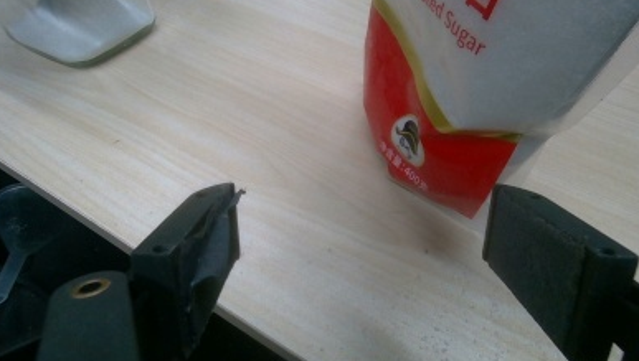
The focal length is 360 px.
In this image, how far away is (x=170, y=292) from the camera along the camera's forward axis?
0.207 feet

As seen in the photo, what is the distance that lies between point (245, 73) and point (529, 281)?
202 mm

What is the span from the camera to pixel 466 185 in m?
0.14

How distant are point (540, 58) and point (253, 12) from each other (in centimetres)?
23.7

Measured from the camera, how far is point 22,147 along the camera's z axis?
0.19m

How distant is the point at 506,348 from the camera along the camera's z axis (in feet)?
0.45

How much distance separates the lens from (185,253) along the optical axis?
6.7cm

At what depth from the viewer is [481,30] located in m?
0.10

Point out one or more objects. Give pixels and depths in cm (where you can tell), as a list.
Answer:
- bag (489, 81): 10.4 cm
- small clear scoop (10, 229)

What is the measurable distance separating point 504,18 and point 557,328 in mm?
75

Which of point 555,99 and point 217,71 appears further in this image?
point 217,71

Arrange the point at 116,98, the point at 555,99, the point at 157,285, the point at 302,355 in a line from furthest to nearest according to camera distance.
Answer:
the point at 116,98 → the point at 302,355 → the point at 555,99 → the point at 157,285

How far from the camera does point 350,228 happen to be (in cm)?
16.8

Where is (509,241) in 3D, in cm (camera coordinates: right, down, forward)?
(4.8, 1.6, 9.0)

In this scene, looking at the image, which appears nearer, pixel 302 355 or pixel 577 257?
pixel 577 257

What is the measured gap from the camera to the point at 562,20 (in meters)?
0.08

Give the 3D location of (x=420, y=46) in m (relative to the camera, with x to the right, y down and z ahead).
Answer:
(0.037, -0.049, 0.129)

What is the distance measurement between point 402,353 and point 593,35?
0.390 ft
